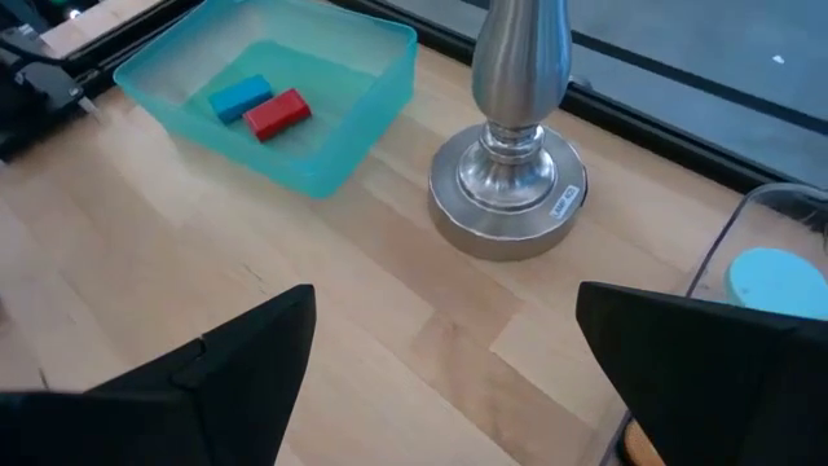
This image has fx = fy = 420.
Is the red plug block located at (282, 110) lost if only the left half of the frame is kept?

No

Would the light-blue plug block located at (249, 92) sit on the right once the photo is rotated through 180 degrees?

Yes

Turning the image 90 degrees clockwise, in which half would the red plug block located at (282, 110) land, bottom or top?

Top

